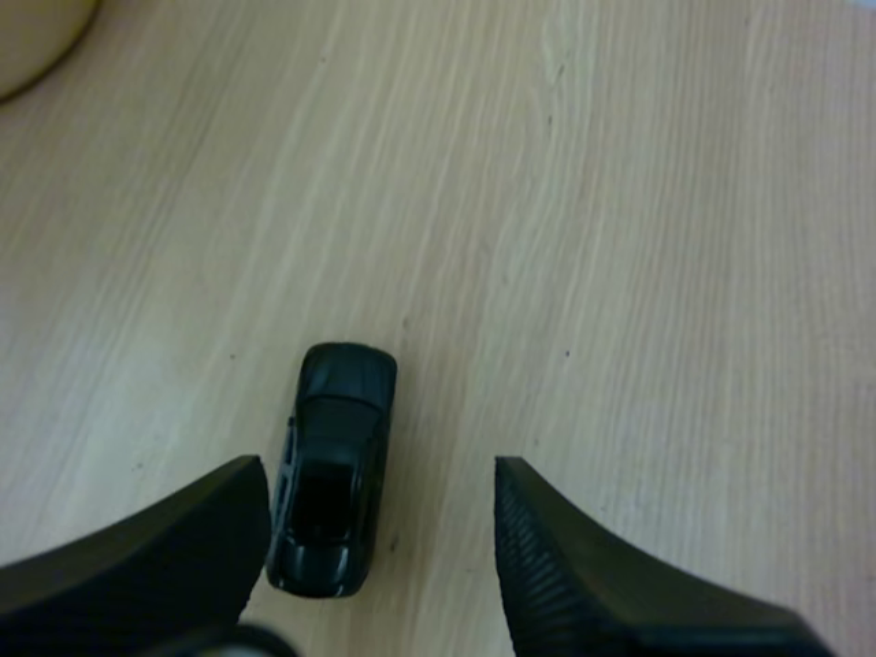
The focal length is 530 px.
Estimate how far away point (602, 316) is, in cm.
17.4
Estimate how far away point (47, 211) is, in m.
0.167
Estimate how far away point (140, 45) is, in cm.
18.5
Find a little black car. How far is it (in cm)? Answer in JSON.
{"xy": [333, 464], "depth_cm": 13.3}
